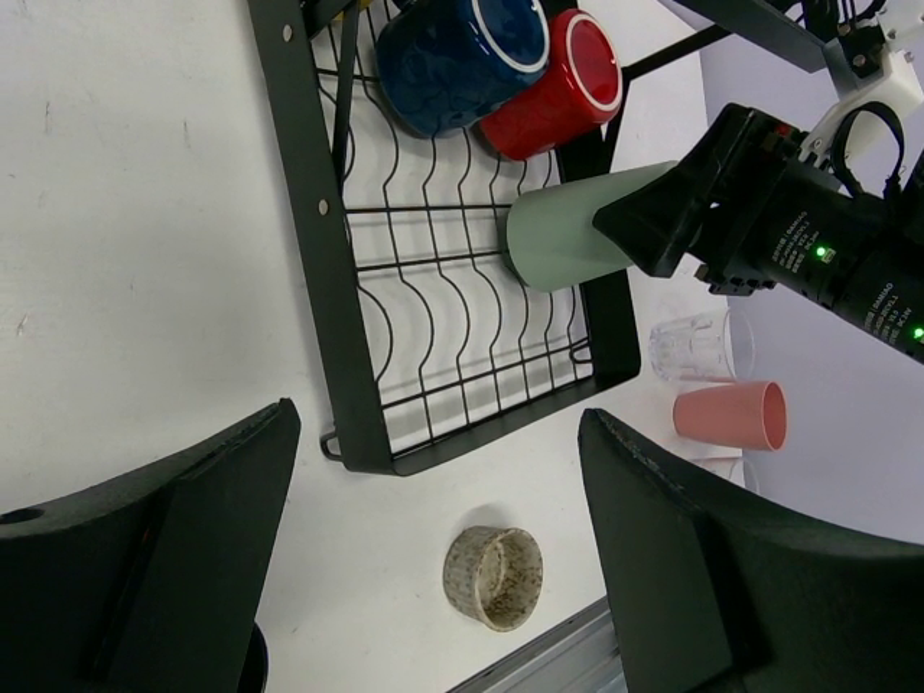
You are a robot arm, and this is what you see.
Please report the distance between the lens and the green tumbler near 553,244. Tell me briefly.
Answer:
Depth: 43.0 centimeters.
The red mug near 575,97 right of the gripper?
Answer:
Yes
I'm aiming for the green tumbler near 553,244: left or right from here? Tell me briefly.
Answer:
Going by the photo, right.
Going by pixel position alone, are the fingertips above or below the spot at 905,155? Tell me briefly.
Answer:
The fingertips appear below the spot at 905,155 in the photo.
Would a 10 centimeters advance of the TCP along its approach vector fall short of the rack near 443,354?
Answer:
Yes
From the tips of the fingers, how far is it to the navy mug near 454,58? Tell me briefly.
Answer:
My estimate: 27.8 centimeters.
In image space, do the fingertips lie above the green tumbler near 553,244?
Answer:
No.
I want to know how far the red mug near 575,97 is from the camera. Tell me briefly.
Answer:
39.6 centimeters, roughly.
